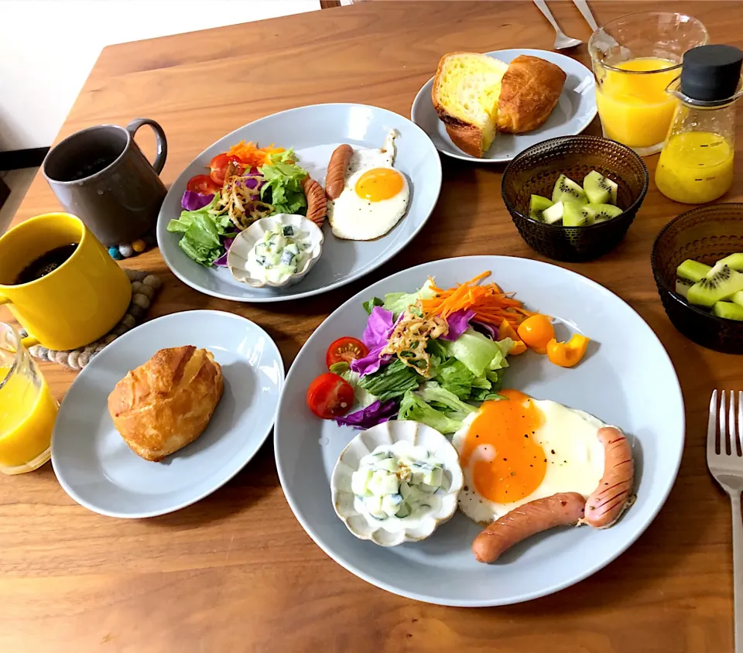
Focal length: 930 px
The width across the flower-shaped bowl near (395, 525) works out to 3 in.
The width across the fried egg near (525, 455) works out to 4 in.
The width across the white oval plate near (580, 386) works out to 10 in.
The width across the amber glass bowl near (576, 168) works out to 4 in.
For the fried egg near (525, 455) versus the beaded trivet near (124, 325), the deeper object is the beaded trivet.
